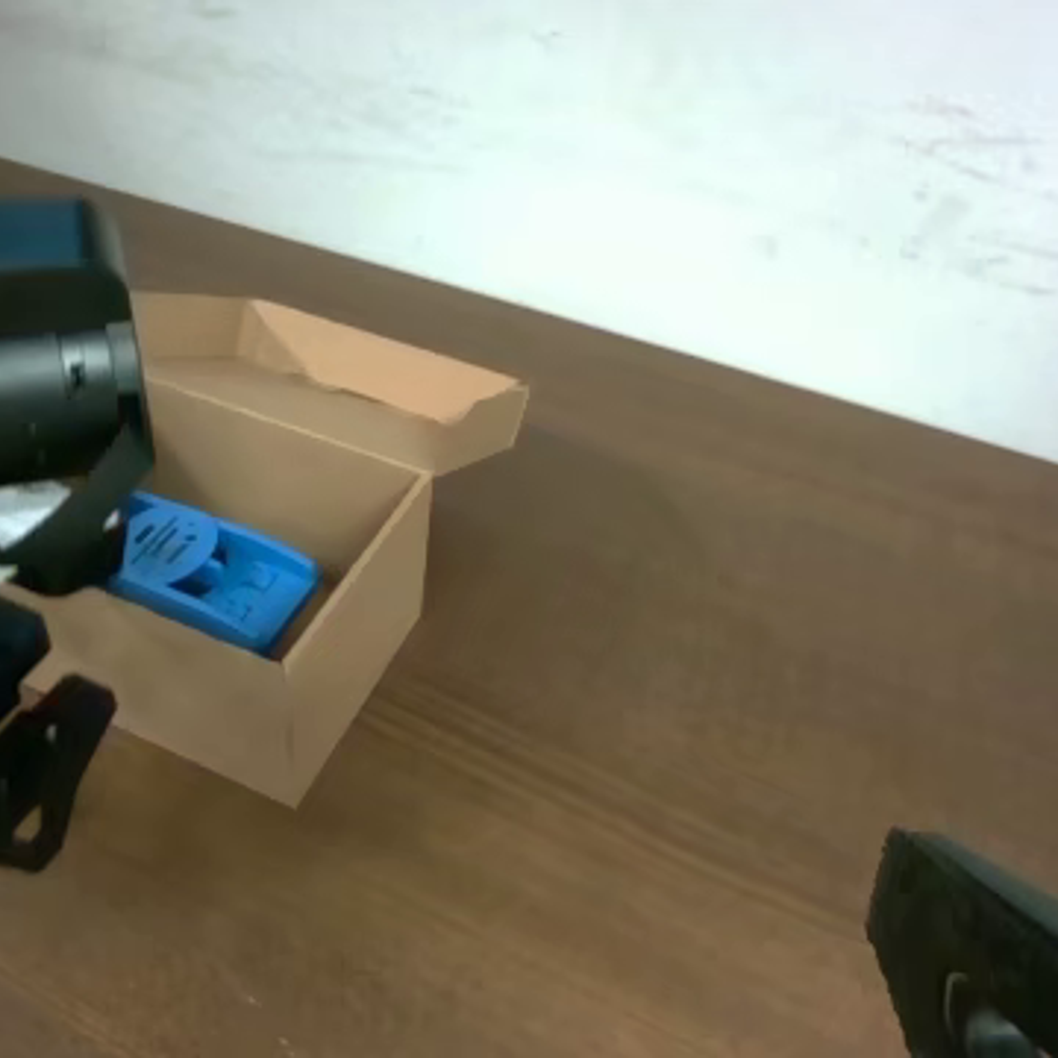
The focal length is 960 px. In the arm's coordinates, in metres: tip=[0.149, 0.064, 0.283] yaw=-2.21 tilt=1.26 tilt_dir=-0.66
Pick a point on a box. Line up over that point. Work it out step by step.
Box: at (312, 415)
Going straight down, the gripper lands: below the picture
Offset right in the picture ≈ -0.050 m
Offset up in the picture ≈ 0.367 m
Picture right, in the arm's axes = (cos(yaw), sin(yaw)) = (cos(-2.21), sin(-2.21)) = (-0.597, -0.803)
Picture up, in the arm's axes = (-sin(yaw), cos(yaw)) = (0.803, -0.597)
Move = offset right · picture right + offset up · picture up = -0.050 · (-0.597, -0.803) + 0.367 · (0.803, -0.597) = (0.325, -0.179) m
New position = tip + move = (0.149, 0.064) + (0.325, -0.179) = (0.474, -0.115) m
Length of the move = √(0.325² + (-0.179)²) = 0.371 m
Lined up already (within 0.02 m)? 0.371 ≥ 0.02, so no
